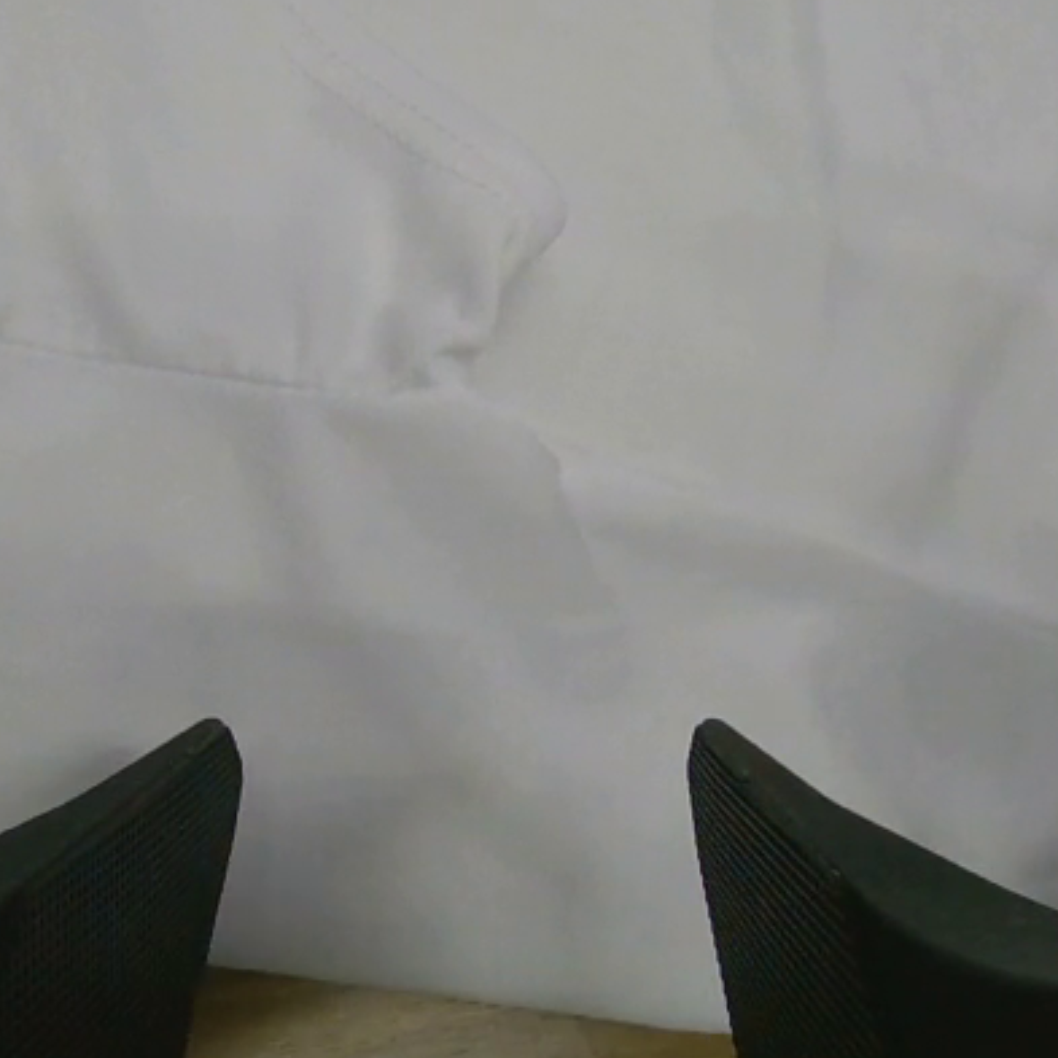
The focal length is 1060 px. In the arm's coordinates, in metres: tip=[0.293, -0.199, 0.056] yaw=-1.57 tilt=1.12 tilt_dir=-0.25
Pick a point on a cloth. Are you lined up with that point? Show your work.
Cloth: at (114, 386)
Spot straight below the gripper: (360, 761)
Gap right in the image ≈ -0.045 m
Gap up in the image ≈ 0.061 m
Image right, in the arm's axes = (cos(yaw), sin(yaw)) = (cos(-1.57), sin(-1.57)) = (0.001, -1.000)
Image up, in the arm's axes = (-sin(yaw), cos(yaw)) = (1.000, 0.001)
Move = gap right × image right + gap up × image up = -0.045 × (0.001, -1.000) + 0.061 × (1.000, 0.001) = (0.061, 0.045) m
Goal = tip + move = (0.293, -0.199) + (0.061, 0.045) = (0.354, -0.154) m
Length of the move = √(0.061² + 0.045²) = 0.076 m
Lined up (within 0.02 m)? 0.076 ≥ 0.02, so no
